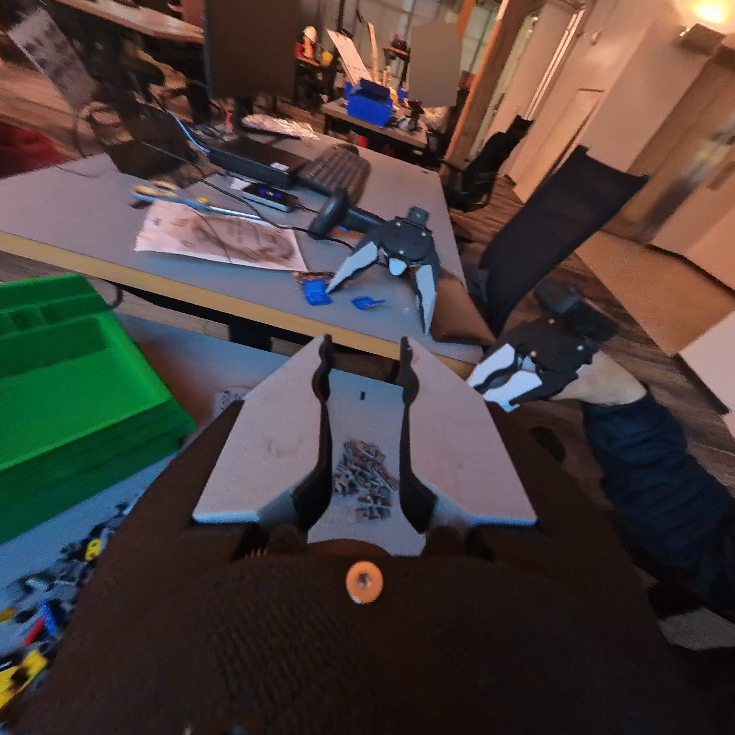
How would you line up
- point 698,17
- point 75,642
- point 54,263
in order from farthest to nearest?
1. point 698,17
2. point 54,263
3. point 75,642

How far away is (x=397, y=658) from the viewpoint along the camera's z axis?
0.042 meters

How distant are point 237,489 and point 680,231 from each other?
7.389m

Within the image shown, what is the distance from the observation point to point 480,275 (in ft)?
3.538

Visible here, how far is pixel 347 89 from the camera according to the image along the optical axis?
2.589 meters

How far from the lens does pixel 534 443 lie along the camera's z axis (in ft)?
0.261

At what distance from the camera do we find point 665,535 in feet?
1.154

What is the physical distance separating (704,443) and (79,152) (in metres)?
4.445

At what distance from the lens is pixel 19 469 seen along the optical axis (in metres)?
0.208

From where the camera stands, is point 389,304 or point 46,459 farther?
point 389,304

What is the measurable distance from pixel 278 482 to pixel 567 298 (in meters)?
0.290

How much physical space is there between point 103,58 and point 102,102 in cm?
36.2

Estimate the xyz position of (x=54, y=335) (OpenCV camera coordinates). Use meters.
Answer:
(-0.351, -0.036, 0.346)

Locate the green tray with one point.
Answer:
[71,382]

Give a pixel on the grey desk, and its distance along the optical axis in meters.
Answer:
(358,382), 0.473 meters

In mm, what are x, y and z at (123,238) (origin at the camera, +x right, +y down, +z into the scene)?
(-344, -182, 435)

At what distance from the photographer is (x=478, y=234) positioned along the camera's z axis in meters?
3.228

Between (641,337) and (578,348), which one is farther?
(641,337)

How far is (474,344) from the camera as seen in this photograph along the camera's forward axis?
0.482 meters
